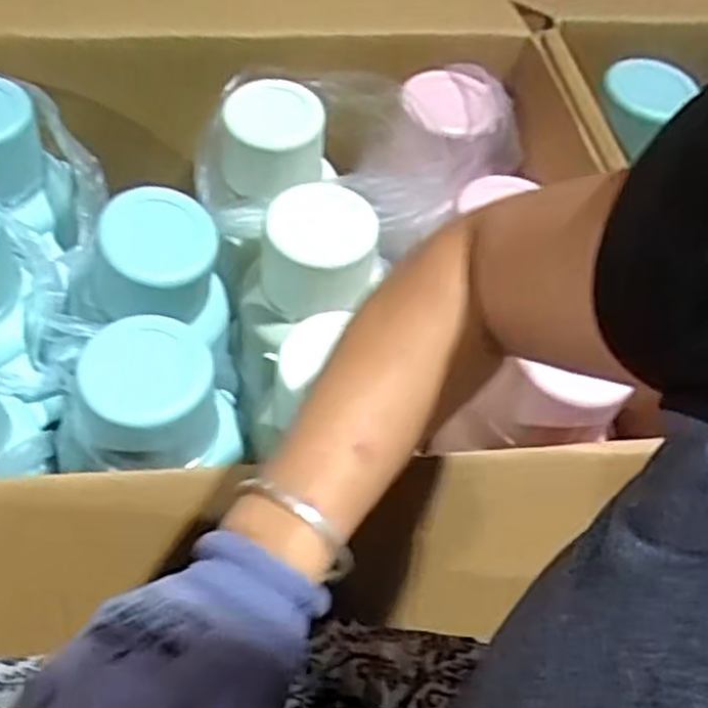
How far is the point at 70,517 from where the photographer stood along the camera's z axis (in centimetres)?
50.6

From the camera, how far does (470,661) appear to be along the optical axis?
482 mm

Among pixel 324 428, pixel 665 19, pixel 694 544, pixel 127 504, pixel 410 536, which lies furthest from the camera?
pixel 665 19

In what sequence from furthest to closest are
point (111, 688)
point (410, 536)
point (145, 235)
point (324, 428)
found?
point (145, 235), point (410, 536), point (324, 428), point (111, 688)

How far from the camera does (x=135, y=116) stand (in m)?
0.873

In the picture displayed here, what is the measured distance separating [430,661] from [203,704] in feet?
0.733

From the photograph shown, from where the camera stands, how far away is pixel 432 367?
388 mm

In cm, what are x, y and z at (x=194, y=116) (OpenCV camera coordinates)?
(-18.0, -26.8, 89.2)

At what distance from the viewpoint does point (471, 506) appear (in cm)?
58.3

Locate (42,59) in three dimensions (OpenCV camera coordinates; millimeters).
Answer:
(-315, -298, 788)

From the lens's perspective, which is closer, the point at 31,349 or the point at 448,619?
the point at 448,619

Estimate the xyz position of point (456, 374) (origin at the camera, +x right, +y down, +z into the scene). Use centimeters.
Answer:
(5.0, 1.0, 39.4)

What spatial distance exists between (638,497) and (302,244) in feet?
1.549

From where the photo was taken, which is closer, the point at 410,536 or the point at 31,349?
the point at 410,536

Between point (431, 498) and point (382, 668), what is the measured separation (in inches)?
5.81

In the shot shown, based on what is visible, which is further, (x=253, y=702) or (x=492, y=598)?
(x=492, y=598)

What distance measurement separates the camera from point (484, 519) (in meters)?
0.588

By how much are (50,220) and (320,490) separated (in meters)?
0.564

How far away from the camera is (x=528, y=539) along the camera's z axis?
1.957ft

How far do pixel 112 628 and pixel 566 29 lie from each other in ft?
2.722

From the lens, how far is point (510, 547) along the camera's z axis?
0.598 meters

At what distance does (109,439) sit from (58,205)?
34.0 cm

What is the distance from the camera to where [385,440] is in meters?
0.377
